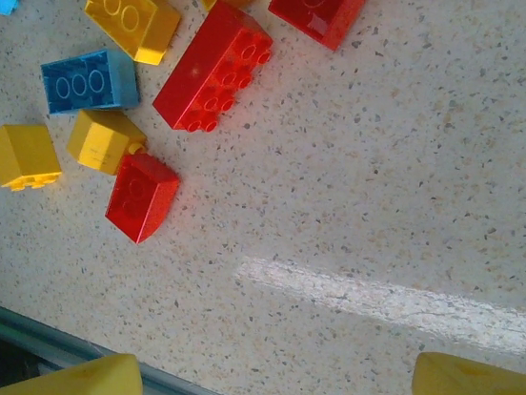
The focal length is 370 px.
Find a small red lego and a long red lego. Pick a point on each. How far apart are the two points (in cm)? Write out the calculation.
Small red lego: pixel (141, 196), depth ≈ 23.1 cm
Long red lego: pixel (213, 65), depth ≈ 17.7 cm
Gap across the image ≈ 7.8 cm
Depth gap = 23.1 - 17.7 = 5.4 cm
Distance = √(gap across the image² + depth gap²) = √(7.8² + 5.4²) = 9.5 cm
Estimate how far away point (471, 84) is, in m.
0.159
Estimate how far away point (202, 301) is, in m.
0.259
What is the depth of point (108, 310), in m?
0.308
